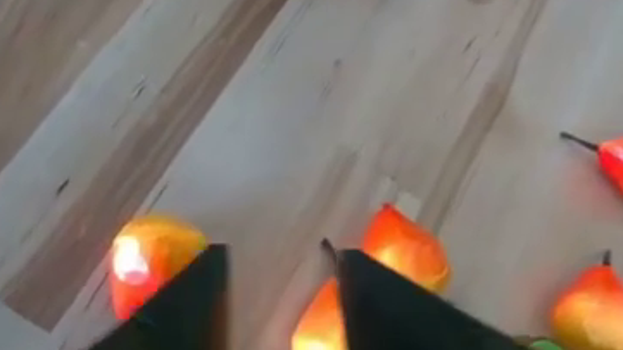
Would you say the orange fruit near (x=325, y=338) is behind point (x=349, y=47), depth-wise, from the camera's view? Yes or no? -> No
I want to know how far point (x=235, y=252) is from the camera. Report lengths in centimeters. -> 19.2 centimeters
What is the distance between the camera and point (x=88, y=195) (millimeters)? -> 178 millimeters
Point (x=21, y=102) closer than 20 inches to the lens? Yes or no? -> Yes
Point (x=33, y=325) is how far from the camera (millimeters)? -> 163 millimeters
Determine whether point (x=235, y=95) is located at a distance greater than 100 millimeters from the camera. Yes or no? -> Yes
